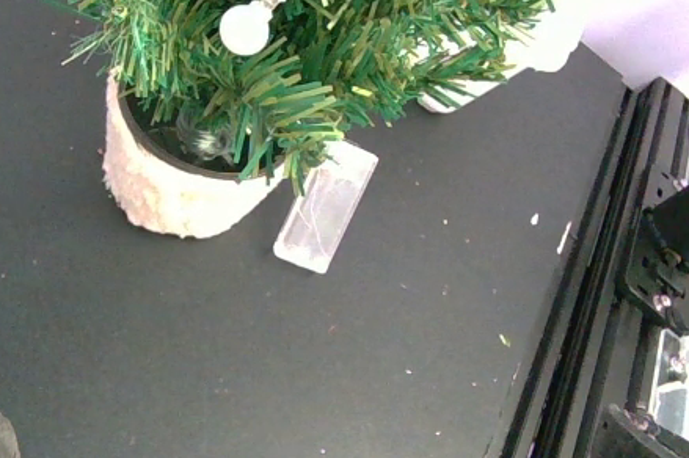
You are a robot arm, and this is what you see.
From the lens, the white ball is about 7 inches away.
The estimated depth of the white pot located at (x=168, y=196) from the camera is 12 inches.
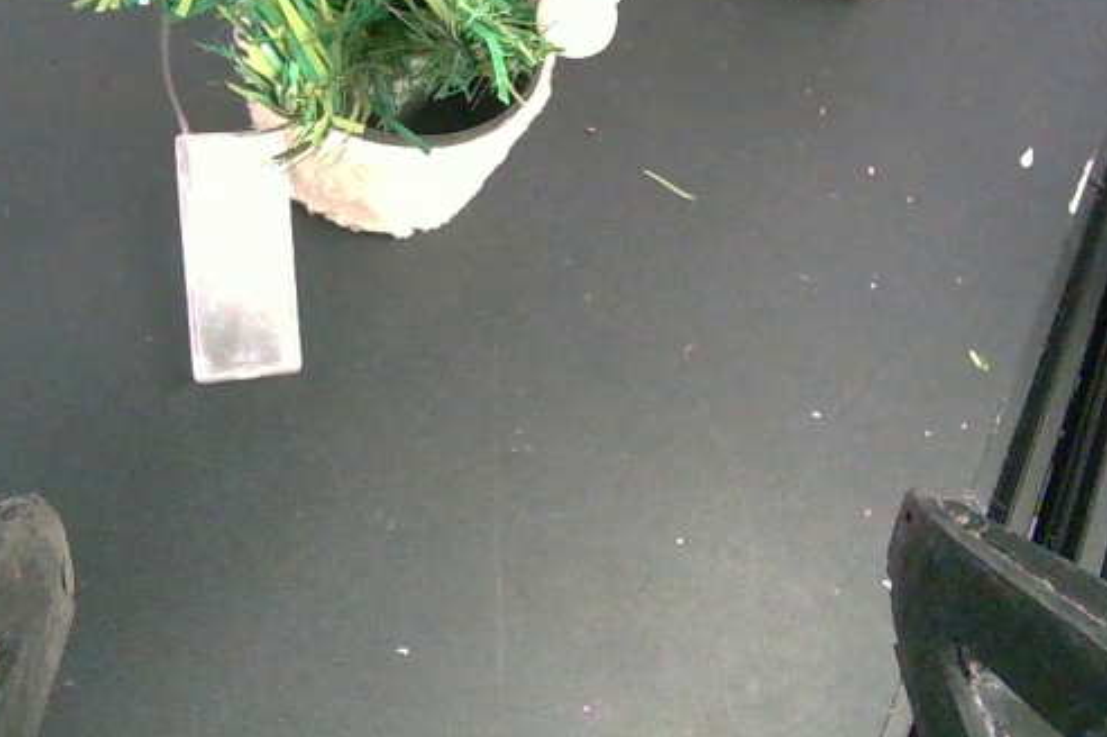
From the lens, the white pot is about 11 inches away.
The estimated depth of the pale rectangular tag from the camera is 11 inches.
